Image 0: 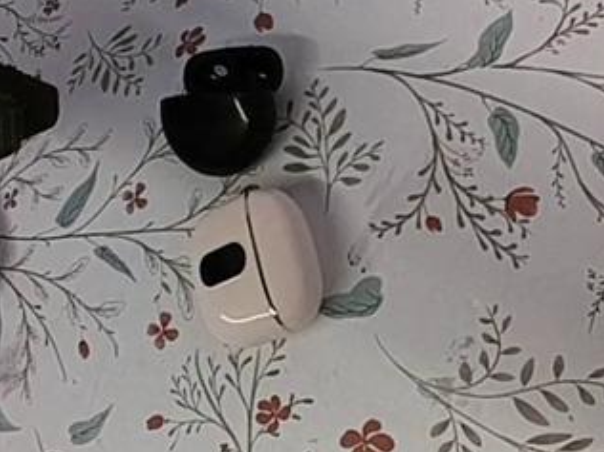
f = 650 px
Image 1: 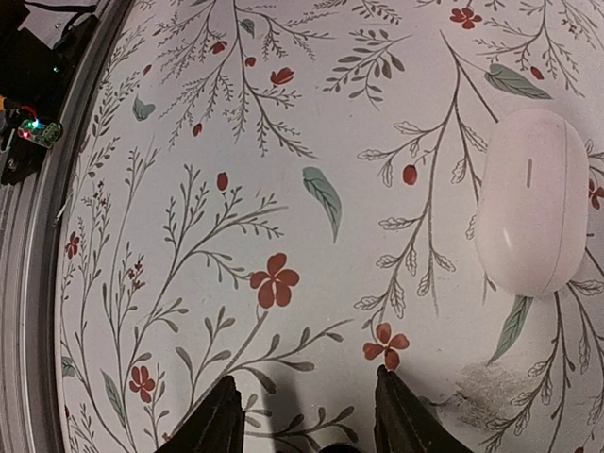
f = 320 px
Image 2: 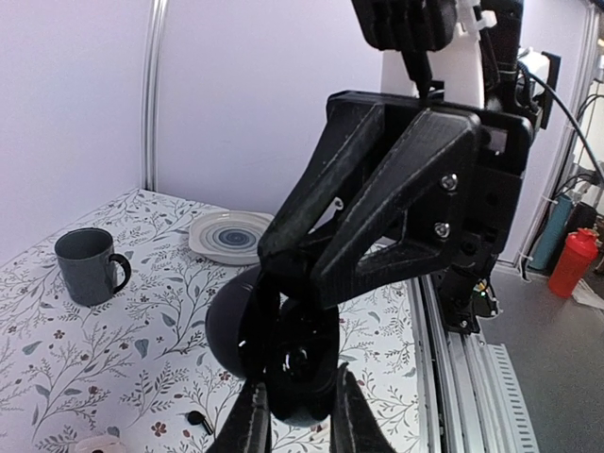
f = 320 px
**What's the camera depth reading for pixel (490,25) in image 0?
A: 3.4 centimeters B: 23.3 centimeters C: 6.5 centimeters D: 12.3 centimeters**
B

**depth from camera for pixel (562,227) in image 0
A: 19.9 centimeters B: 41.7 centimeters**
A

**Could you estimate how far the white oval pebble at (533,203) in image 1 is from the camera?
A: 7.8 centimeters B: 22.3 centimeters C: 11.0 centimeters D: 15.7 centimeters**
A

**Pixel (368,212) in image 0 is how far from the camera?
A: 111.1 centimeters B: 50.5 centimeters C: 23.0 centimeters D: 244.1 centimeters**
C

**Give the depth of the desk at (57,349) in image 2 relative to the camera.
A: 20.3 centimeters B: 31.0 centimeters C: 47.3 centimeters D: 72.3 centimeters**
B

